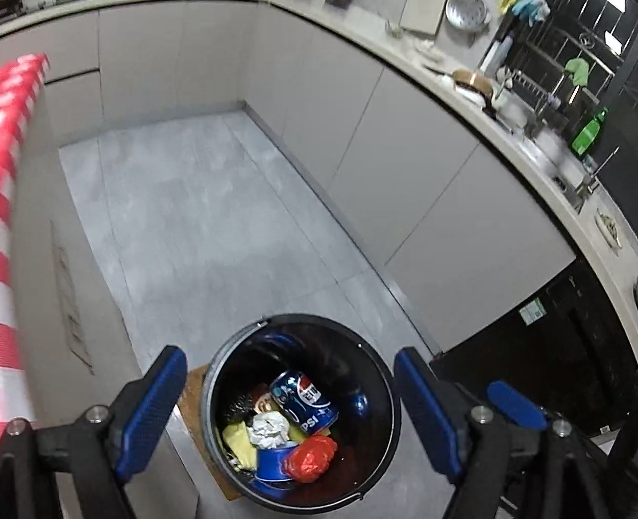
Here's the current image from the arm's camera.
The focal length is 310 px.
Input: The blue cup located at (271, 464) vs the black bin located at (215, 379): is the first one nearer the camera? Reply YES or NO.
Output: NO
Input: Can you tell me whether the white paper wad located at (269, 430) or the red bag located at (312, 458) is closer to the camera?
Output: The red bag
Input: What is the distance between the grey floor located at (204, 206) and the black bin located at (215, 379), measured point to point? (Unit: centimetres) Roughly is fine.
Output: About 114 cm
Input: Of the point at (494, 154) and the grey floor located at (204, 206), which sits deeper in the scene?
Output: The grey floor located at (204, 206)
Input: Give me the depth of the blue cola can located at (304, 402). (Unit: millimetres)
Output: About 440 mm
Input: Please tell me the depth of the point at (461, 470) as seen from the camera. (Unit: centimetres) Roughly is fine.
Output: About 6 cm
